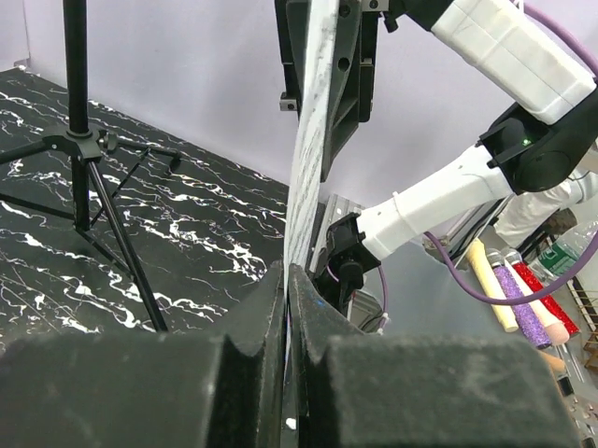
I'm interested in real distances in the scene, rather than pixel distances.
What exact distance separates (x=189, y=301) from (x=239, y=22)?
1.623 feet

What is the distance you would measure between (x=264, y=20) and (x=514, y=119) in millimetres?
447

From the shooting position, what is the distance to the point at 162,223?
611 millimetres

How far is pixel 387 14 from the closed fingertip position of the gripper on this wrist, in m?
0.261

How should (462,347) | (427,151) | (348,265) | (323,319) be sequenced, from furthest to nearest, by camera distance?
(427,151)
(348,265)
(323,319)
(462,347)

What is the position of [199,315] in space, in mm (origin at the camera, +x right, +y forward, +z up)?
(-130, 515, -124)

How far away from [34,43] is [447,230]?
40.02 inches

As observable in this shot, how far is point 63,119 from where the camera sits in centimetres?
71.2

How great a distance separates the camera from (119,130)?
750 millimetres

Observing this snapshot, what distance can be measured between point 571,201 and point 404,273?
88.4cm

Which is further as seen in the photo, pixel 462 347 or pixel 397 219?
pixel 397 219

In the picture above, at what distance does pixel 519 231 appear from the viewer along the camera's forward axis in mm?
1338

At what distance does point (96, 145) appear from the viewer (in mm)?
413

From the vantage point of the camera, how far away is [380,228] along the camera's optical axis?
1.636 ft

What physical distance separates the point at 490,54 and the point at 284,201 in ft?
1.616

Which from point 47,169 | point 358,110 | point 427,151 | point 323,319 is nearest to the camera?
point 323,319

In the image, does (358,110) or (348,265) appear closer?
(358,110)

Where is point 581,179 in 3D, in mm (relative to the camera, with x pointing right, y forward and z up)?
(929, 1160, 152)

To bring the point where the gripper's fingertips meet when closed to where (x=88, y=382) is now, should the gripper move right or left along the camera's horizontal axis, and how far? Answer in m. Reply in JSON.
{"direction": "left", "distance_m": 0.016}

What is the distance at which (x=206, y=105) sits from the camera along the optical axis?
30.29 inches

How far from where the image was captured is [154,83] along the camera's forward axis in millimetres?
768

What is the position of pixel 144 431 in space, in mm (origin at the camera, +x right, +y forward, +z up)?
(-12, 30, -17)

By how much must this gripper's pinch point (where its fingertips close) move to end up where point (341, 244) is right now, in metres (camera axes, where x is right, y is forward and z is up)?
(0.073, 0.378, -0.006)

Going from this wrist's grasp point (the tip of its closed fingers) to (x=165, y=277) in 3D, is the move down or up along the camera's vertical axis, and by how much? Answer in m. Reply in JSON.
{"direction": "down", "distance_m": 0.057}

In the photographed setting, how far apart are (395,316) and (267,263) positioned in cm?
24.5

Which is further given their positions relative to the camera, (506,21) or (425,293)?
(425,293)

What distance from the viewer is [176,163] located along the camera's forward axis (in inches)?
28.99
